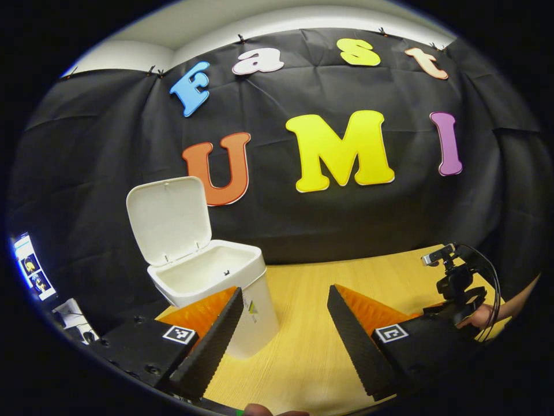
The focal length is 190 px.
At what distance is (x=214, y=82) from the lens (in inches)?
24.57

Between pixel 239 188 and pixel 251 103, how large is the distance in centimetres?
38.8

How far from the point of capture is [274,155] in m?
0.63

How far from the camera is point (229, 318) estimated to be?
0.329 ft

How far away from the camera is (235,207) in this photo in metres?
0.71

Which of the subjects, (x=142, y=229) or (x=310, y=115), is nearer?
(x=142, y=229)

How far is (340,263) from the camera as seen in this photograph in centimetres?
67.4

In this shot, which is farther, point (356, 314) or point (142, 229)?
point (142, 229)

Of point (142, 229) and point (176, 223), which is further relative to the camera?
point (176, 223)

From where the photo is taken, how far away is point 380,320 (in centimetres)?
7.6

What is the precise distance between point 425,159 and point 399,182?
6.04 inches

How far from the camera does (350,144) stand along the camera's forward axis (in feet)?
1.84

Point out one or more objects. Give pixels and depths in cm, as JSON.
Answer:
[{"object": "bin", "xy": [255, 318], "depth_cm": 32.2}]

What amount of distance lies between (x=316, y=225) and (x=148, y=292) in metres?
0.91

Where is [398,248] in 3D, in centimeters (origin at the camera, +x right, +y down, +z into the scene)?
(49.1, 18.3, 61.7)

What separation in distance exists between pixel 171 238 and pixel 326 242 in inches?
20.87

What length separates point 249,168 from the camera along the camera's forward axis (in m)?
0.66

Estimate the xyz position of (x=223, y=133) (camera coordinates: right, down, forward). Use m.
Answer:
(-0.220, -0.337, 0.667)
